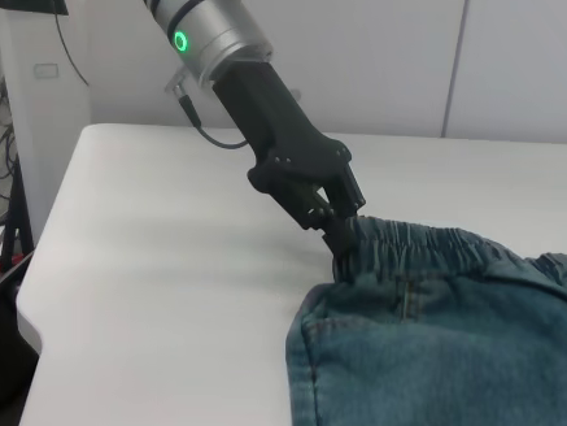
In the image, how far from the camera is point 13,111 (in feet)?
4.536

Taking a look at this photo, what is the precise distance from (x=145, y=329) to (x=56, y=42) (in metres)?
1.004

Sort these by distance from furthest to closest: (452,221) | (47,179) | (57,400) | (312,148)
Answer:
(47,179) > (452,221) > (312,148) > (57,400)

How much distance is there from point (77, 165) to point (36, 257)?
18.6cm

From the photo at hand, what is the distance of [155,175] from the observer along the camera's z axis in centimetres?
68.3

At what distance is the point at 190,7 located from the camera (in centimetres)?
47.8

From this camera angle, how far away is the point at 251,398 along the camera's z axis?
40.0 centimetres

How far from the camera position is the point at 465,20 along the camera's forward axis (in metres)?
0.792

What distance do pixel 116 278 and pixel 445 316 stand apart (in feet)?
0.690

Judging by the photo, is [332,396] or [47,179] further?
[47,179]

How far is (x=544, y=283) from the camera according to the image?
494mm

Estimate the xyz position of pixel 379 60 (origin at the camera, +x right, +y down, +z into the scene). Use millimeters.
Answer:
(97, -154, 807)

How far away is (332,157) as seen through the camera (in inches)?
18.62

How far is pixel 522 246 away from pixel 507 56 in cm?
28.2

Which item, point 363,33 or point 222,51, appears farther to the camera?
point 363,33

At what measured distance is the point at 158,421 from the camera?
0.378 meters

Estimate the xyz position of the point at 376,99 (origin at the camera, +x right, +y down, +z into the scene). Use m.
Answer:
(0.097, -0.118, 0.825)

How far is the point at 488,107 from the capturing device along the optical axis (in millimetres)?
835

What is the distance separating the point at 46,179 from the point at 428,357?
113.1 cm

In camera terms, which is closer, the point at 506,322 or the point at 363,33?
the point at 506,322

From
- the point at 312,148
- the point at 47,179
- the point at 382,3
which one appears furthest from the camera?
the point at 47,179

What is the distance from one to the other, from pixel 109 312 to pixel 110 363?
2.12 inches

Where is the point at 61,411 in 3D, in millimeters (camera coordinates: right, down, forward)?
(-108, 97, 380)
